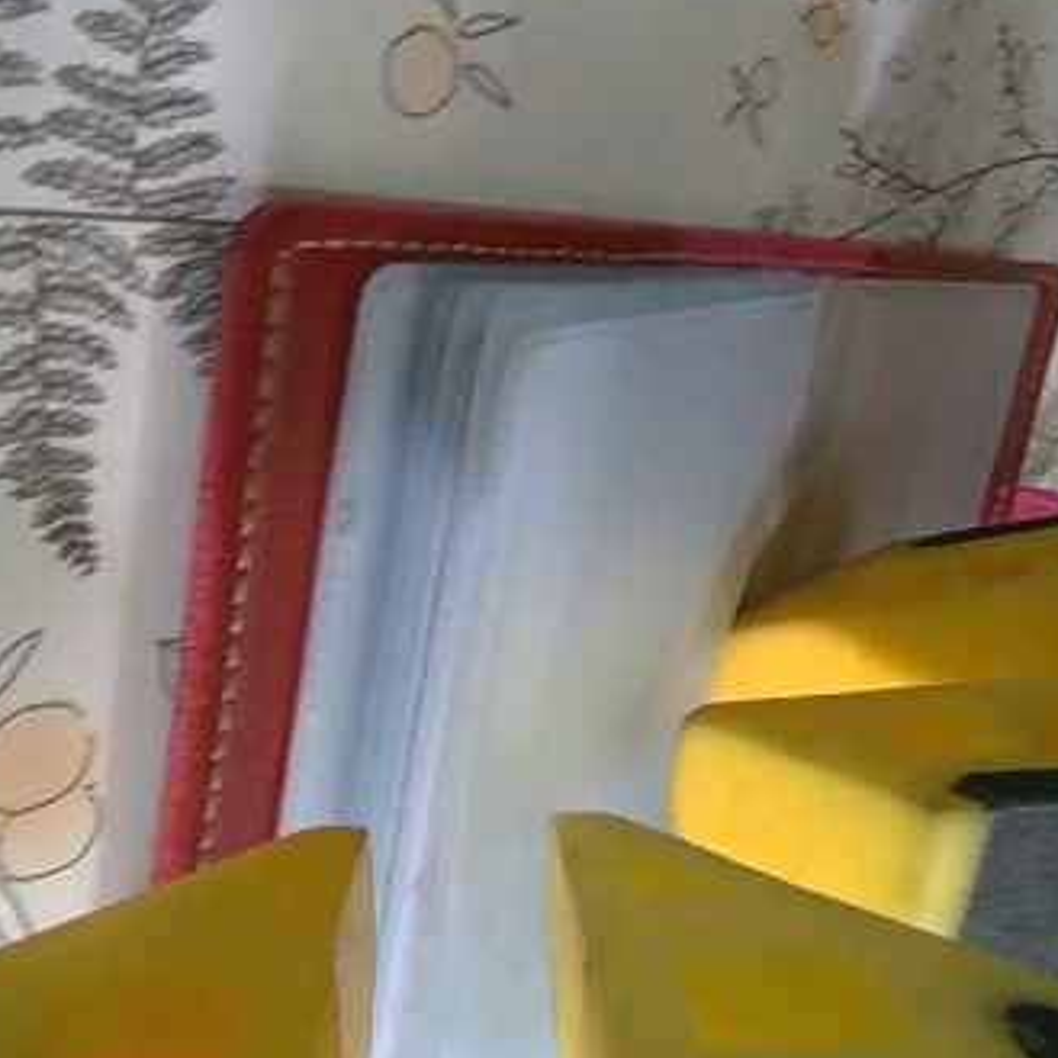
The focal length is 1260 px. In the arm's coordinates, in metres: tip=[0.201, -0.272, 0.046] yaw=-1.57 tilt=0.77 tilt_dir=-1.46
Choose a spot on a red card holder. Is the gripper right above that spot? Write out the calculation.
Red card holder: at (303, 258)
Going straight down, the gripper lands at: (236, 722)
Error right in the picture ≈ 0.010 m
Error up in the picture ≈ 0.042 m
Picture right, in the arm's axes = (cos(yaw), sin(yaw)) = (cos(-1.57), sin(-1.57)) = (0.001, -1.000)
Picture up, in the arm's axes = (-sin(yaw), cos(yaw)) = (1.000, 0.001)
Move = error right * picture right + error up * picture up = 0.010 * (0.001, -1.000) + 0.042 * (1.000, 0.001) = (0.042, -0.010) m
New position = tip + move = (0.201, -0.272) + (0.042, -0.010) = (0.243, -0.282) m
Length of the move = sqrt(0.042^2 + (-0.010)^2) = 0.043 m
Lined up (within 0.02 m)? 0.043 >= 0.02, so no
